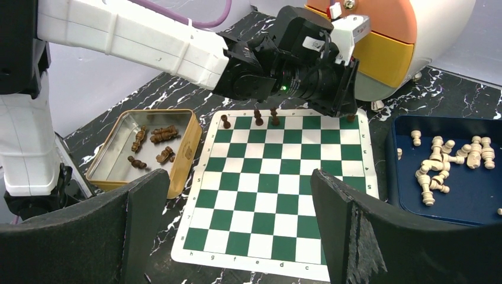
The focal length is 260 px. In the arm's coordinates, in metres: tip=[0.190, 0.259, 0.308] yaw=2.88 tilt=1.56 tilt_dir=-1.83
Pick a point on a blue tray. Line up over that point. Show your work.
Blue tray: at (467, 206)
Spot straight below the gripper: (285, 280)
Offset right in the image ≈ 0.284 m
Offset up in the image ≈ 0.085 m
Image right, in the arm's axes = (cos(yaw), sin(yaw)) = (cos(2.88), sin(2.88)) = (-0.966, 0.259)
Image up, in the arm's axes = (-sin(yaw), cos(yaw)) = (-0.259, -0.966)
Move = offset right × image right + offset up × image up = 0.284 × (-0.966, 0.259) + 0.085 × (-0.259, -0.966) = (-0.296, -0.009) m
New position = tip + move = (0.190, 0.259) + (-0.296, -0.009) = (-0.106, 0.250) m
Distance to move = √((-0.296)² + (-0.009)²) = 0.296 m
Lined up to begin with (within 0.02 m)? 0.296 ≥ 0.02, so no
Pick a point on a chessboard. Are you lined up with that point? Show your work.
Chessboard: at (248, 230)
Spot straight below the gripper: (285, 280)
Offset right in the image ≈ -0.054 m
Offset up in the image ≈ 0.078 m
Image right, in the arm's axes = (cos(yaw), sin(yaw)) = (cos(2.88), sin(2.88)) = (-0.966, 0.259)
Image up, in the arm's axes = (-sin(yaw), cos(yaw)) = (-0.259, -0.966)
Move = offset right × image right + offset up × image up = -0.054 × (-0.966, 0.259) + 0.078 × (-0.259, -0.966) = (0.032, -0.089) m
New position = tip + move = (0.190, 0.259) + (0.032, -0.089) = (0.222, 0.170) m
Distance to move = √(0.032² + (-0.089)²) = 0.095 m
Lined up (within 0.02 m)? 0.095 ≥ 0.02, so no
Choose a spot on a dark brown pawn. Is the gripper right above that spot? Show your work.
Dark brown pawn: at (227, 124)
Spot straight below the gripper: (285, 280)
Offset right in the image ≈ -0.096 m
Offset up in the image ≈ 0.311 m
Image right, in the arm's axes = (cos(yaw), sin(yaw)) = (cos(2.88), sin(2.88)) = (-0.966, 0.259)
Image up, in the arm's axes = (-sin(yaw), cos(yaw)) = (-0.259, -0.966)
Move = offset right × image right + offset up × image up = -0.096 × (-0.966, 0.259) + 0.311 × (-0.259, -0.966) = (0.012, -0.325) m
New position = tip + move = (0.190, 0.259) + (0.012, -0.325) = (0.202, -0.066) m
Distance to move = √(0.012² + (-0.325)²) = 0.325 m
Lined up (within 0.02 m)? 0.325 ≥ 0.02, so no
